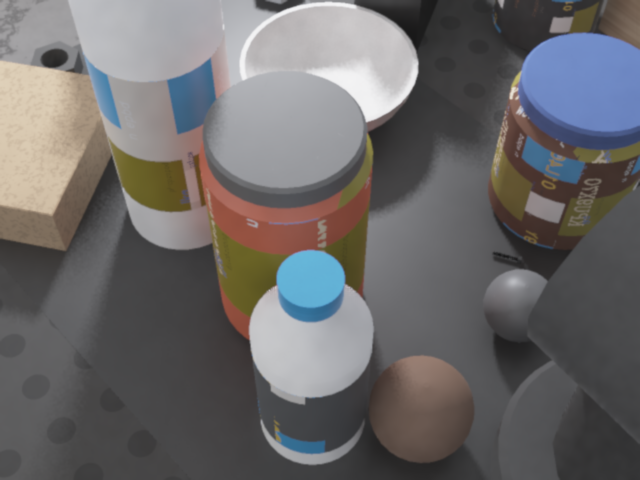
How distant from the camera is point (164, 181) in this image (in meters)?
0.525

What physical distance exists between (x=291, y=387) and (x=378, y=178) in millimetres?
229

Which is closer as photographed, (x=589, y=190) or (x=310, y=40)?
(x=589, y=190)

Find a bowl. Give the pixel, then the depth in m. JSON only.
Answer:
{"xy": [338, 53], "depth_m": 0.672}

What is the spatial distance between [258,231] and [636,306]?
18.2cm

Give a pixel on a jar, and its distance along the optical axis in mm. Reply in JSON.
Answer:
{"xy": [284, 182], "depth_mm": 416}

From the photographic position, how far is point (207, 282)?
567mm

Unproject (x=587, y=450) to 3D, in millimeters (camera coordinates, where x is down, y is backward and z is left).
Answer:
(97, -416, -124)

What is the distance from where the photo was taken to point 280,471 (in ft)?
1.627

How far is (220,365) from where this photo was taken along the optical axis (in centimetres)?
53.3

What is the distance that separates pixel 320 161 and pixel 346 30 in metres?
0.272

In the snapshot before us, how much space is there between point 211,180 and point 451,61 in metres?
0.305

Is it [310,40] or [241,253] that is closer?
[241,253]

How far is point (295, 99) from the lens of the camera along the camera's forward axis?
0.447 m

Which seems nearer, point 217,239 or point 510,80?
point 217,239

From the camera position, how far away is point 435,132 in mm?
640

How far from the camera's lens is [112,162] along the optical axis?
62.4 cm

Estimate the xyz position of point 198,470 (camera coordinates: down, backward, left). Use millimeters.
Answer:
(127, -496, 67)

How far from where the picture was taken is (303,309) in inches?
15.42
